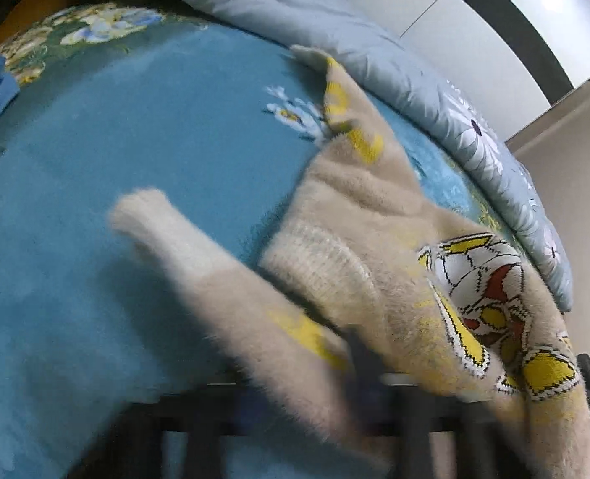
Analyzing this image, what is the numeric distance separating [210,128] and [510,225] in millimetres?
675

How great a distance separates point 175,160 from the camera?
184 millimetres

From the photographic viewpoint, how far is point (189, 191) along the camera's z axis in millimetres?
178

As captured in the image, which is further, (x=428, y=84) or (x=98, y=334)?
(x=428, y=84)

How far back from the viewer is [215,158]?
7.92 inches

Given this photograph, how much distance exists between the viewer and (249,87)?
268 millimetres

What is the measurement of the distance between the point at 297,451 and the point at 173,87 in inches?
13.52

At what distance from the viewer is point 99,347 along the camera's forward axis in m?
0.11

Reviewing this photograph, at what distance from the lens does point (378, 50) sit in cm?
41.3

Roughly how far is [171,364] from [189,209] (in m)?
0.10

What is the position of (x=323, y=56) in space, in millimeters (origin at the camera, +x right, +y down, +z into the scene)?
(41, -286, 323)

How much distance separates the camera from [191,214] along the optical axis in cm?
17.1

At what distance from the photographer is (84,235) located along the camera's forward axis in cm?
13.0

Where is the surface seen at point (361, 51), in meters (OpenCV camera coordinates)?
(0.118, -0.353, 0.371)

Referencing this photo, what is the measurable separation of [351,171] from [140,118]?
0.20 meters

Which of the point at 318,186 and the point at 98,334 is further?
the point at 318,186

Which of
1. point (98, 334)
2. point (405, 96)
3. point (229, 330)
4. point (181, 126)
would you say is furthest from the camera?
point (405, 96)

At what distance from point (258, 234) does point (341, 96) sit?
231mm

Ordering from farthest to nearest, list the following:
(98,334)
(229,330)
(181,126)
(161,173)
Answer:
(181,126), (161,173), (98,334), (229,330)

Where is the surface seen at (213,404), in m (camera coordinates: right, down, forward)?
(-0.025, 0.048, 0.062)

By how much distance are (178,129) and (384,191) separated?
0.643 feet

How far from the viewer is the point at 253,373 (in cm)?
8.1
